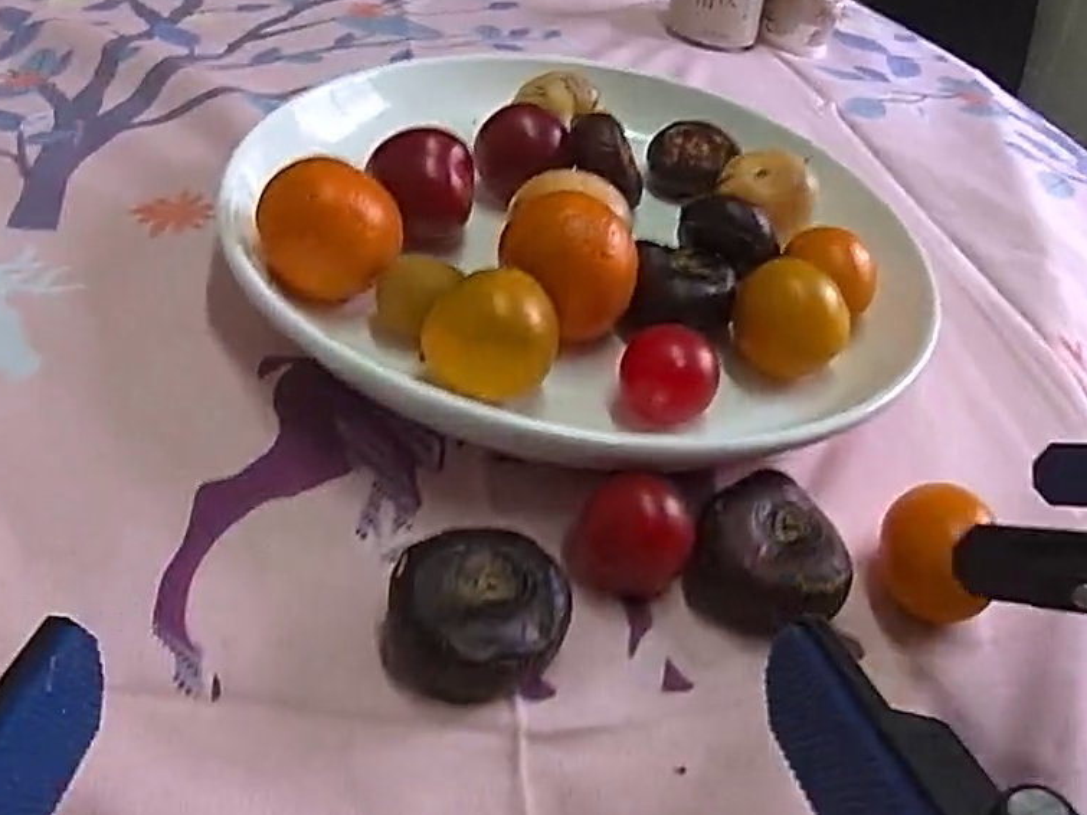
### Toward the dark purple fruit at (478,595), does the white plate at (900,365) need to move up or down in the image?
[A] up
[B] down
B

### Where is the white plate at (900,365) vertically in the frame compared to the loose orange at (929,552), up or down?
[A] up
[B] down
A

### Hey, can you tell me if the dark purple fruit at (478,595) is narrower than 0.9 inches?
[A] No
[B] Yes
A

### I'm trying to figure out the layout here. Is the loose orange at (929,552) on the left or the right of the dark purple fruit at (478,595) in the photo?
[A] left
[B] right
B

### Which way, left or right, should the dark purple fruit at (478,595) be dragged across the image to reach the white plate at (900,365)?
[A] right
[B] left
A

